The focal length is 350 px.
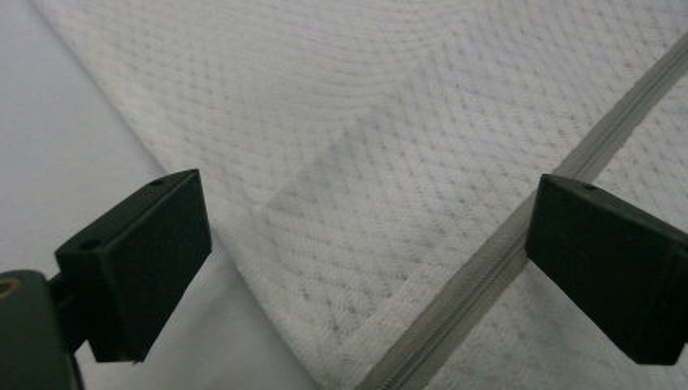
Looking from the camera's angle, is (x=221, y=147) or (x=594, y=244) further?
(x=221, y=147)

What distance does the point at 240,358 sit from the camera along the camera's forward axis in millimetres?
107

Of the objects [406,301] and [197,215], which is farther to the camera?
[406,301]

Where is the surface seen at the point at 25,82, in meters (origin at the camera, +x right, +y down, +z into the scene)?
(-0.135, -0.048, 0.148)

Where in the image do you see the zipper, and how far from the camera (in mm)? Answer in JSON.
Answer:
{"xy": [489, 268], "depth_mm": 114}

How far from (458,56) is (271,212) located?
0.100 m

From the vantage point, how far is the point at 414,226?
12.0 cm

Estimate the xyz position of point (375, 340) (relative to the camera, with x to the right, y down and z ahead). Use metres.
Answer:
(0.009, 0.044, 0.106)

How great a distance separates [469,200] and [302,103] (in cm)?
7.3

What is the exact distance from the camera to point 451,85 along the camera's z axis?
0.142 metres

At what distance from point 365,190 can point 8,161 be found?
13.6cm

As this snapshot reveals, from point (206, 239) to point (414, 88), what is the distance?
0.321ft

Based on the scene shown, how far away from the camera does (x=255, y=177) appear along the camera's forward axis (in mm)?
128

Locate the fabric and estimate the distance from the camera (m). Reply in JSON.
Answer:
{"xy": [365, 122], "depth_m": 0.135}

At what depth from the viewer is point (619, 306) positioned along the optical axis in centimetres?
6.9

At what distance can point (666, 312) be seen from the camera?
0.204 feet

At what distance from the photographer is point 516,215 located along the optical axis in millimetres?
121

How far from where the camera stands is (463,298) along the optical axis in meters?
0.110

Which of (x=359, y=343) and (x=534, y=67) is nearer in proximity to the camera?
(x=359, y=343)
